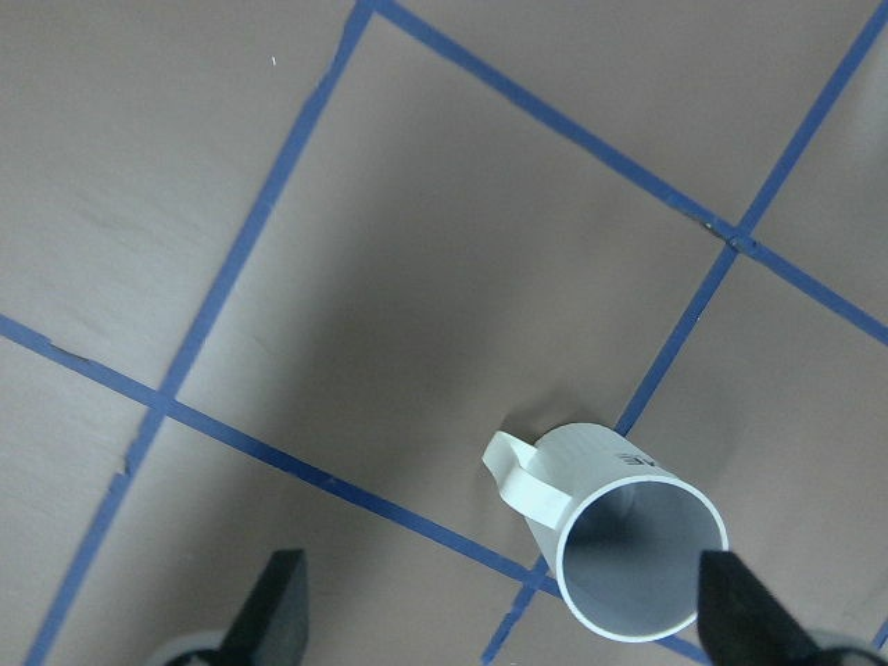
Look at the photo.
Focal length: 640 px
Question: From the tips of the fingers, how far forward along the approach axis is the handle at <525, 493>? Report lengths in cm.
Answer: Close to 13.9 cm.

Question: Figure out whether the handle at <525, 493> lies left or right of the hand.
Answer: Easy: right.

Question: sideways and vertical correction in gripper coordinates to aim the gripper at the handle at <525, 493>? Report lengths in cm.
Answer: It's 2.3 cm right and 3.2 cm down in the gripper's frame.

